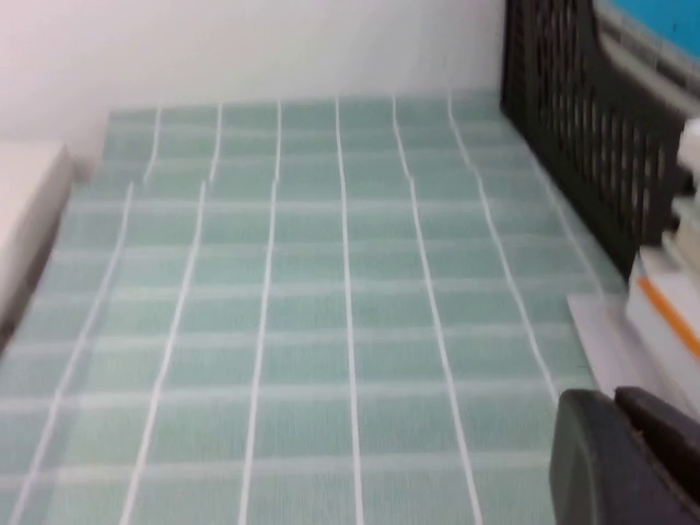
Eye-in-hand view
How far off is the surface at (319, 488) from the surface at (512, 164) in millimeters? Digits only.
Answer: 305
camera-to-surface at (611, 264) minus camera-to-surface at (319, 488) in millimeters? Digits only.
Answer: 113
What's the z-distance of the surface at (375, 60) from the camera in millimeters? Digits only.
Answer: 564
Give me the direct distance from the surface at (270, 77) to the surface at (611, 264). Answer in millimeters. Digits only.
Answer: 319
